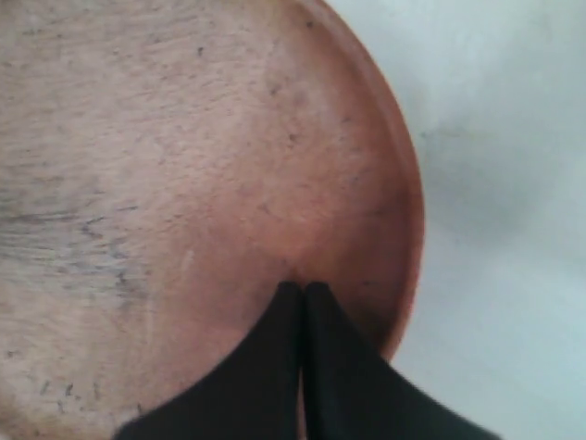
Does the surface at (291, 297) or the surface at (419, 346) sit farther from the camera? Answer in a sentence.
The surface at (419, 346) is the farther one.
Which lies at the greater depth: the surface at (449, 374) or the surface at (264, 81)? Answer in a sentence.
The surface at (449, 374) is more distant.
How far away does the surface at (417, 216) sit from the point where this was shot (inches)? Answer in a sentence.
It's roughly 4.6 inches from the lens.
